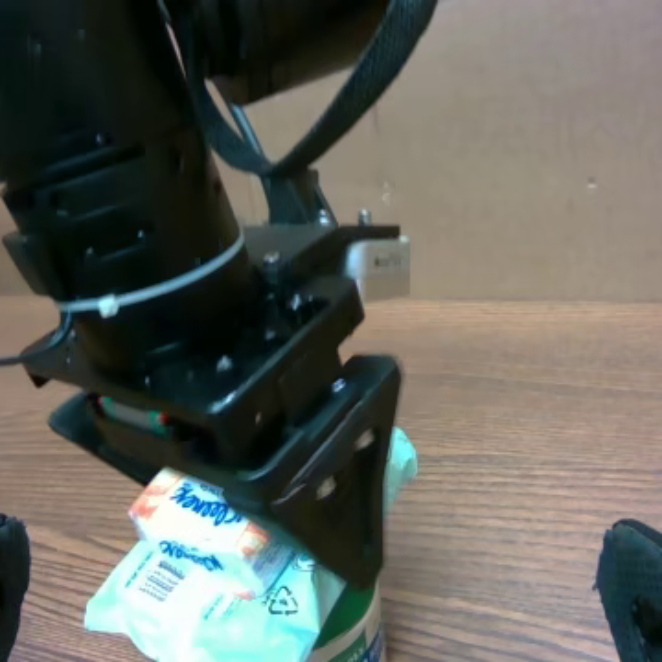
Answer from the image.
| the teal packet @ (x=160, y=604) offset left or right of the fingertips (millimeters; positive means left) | 46 |
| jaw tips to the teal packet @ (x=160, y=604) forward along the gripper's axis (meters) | 0.054 |
